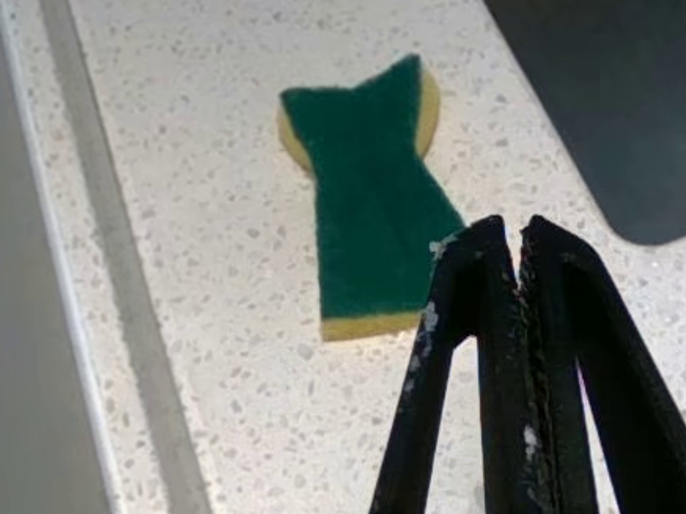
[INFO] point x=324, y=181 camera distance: 13.8 in
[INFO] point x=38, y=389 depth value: 10.6 in
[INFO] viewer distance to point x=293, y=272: 14.2 in
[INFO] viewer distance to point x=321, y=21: 16.4 in
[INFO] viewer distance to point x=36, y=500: 9.4 in
